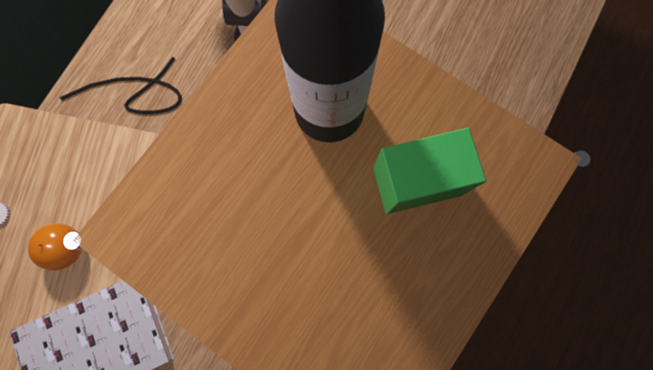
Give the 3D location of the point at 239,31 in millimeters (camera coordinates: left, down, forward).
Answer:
(164, -289, 835)

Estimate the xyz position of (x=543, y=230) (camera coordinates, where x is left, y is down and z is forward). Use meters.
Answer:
(-0.808, 0.168, 1.645)

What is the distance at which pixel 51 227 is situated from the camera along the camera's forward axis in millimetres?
736

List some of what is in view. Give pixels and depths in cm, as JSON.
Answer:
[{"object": "book", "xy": [95, 334], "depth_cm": 73.7}, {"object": "block", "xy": [428, 170], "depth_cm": 30.1}]

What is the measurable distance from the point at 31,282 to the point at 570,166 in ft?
2.81

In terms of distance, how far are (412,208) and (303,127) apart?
0.11 meters

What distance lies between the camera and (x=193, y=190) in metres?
0.36

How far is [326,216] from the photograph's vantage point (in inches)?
14.01

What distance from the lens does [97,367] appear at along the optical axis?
72.7cm

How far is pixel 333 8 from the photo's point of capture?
202 mm

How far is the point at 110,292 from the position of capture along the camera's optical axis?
750 mm

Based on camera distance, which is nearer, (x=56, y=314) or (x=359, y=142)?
(x=359, y=142)

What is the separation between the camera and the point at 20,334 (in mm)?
738

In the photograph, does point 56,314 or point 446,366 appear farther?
point 56,314

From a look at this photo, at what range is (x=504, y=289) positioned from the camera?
1605 millimetres

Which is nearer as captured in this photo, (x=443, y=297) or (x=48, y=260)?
(x=443, y=297)

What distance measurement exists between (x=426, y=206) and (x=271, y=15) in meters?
0.21

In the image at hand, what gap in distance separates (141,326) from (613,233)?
1.65 m
